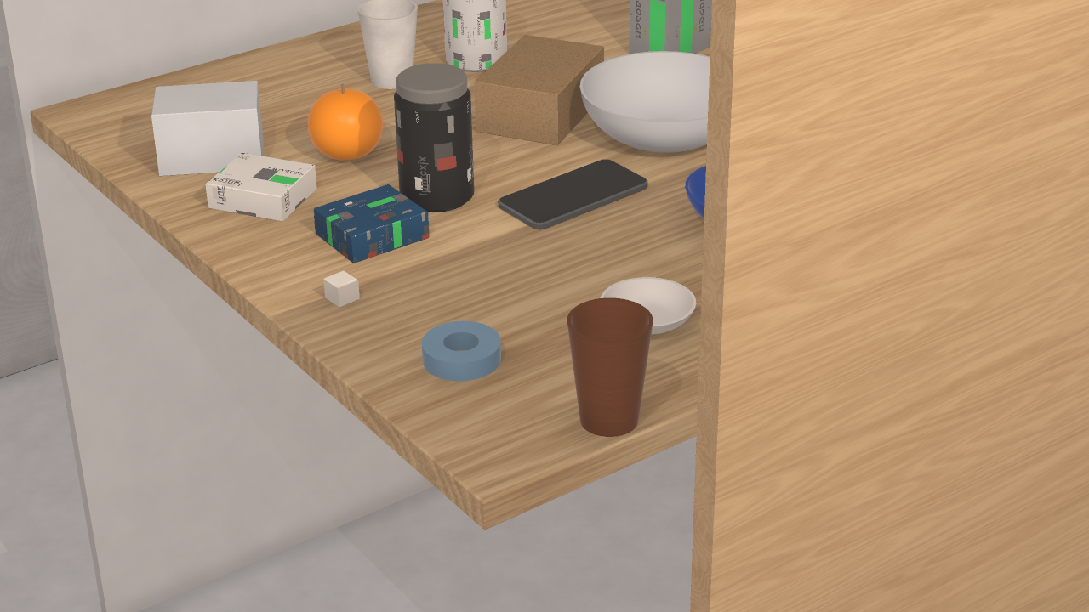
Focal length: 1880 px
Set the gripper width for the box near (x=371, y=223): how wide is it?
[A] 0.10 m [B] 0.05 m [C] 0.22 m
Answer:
[A] 0.10 m
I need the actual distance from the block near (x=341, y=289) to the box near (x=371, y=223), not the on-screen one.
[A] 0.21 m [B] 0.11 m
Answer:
[B] 0.11 m
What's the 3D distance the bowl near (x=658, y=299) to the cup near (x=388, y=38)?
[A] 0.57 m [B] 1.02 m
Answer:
[A] 0.57 m
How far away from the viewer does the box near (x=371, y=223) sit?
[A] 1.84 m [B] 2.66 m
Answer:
[A] 1.84 m
